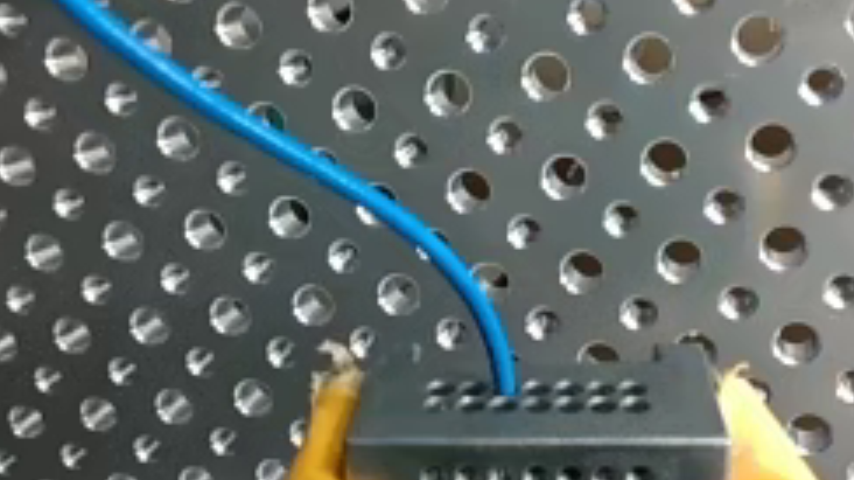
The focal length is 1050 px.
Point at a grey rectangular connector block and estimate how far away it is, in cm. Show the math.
Pixel: (589, 450)
Endpoints: (347, 443), (725, 433)
Apparent size = √((725 - 347)² + (443 - 433)²) = 378 px
Actual size ≈ 4.0 cm
Distance = focal length × actual size / apparent size = 1050 × 4.0 / 378 = 11.1 cm
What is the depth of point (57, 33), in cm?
22.0
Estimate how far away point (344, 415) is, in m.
0.126
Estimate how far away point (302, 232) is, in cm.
22.6
